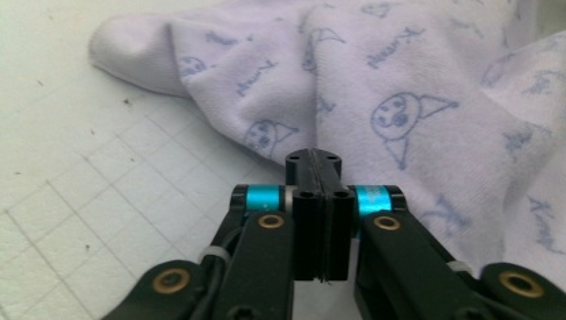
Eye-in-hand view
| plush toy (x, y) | plush toy not found |
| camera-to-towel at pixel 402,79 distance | 13.5cm |
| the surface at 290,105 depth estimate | 14.6cm |
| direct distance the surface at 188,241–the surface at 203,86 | 7.9cm |
